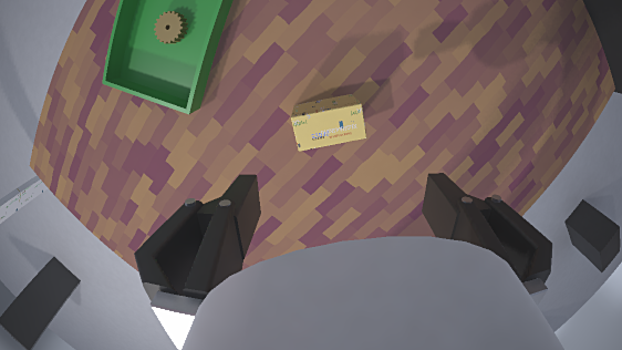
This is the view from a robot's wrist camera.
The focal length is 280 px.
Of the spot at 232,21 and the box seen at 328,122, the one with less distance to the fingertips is the box seen at 328,122.
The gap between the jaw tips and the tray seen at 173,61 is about 0.314 m.
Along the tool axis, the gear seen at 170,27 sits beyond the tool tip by 0.206 m.
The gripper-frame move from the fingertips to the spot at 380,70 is 0.064 m to the right, 0.046 m up and 0.241 m forward.
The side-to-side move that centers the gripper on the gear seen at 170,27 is 0.201 m to the left.
